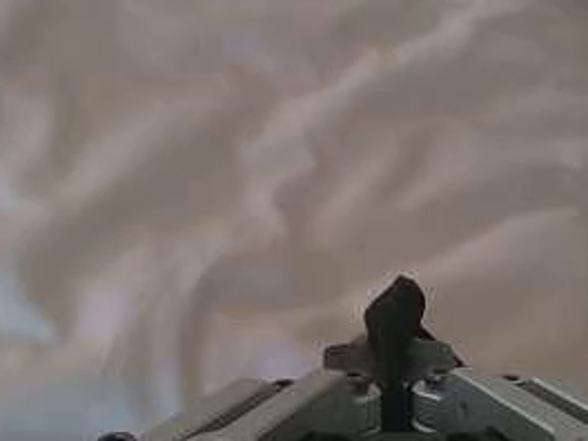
1. Find the distance between the spot at [549, 76] and the camera. Report lengths in centimeters.
82.7 cm
2. Depth comparison between the spot at [355, 23] and the spot at [560, 45]: which is farther?
the spot at [560, 45]
3. camera to the spot at [87, 59] distance pls
Report lengths in centimeters.
40.7 cm
4. How far off is the spot at [76, 148] from whoever took this picture (centimeters)?
35.7 cm
5. the spot at [306, 32] further than 100 cm from cam
Yes or no?
no
